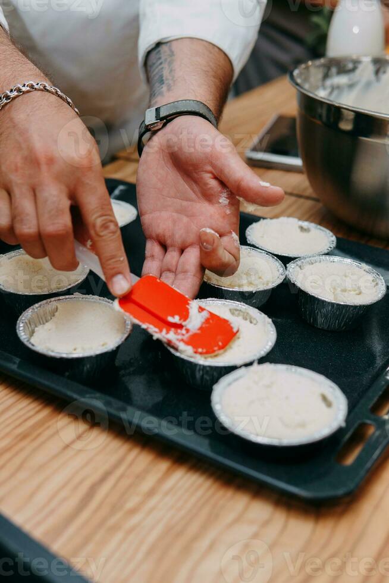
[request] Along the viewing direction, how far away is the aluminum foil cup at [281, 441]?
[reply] 46.5 cm
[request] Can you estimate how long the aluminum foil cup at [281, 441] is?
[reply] 7.7 cm
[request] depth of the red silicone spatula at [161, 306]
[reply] 55.2 cm
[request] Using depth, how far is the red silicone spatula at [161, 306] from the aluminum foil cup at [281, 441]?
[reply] 13.3 cm
